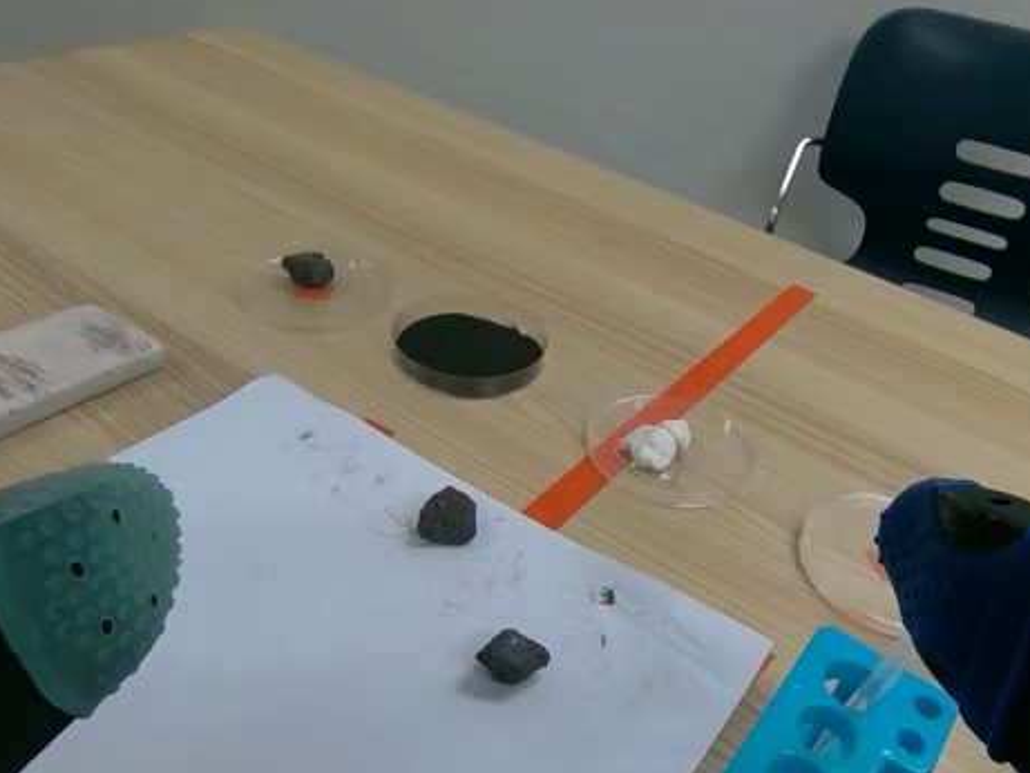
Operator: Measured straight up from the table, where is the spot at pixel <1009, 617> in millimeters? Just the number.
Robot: 223
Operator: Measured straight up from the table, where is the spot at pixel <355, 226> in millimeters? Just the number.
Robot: 0
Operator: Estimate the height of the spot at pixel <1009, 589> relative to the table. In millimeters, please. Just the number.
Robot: 226
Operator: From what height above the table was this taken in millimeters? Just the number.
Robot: 289
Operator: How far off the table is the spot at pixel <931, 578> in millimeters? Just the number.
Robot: 216
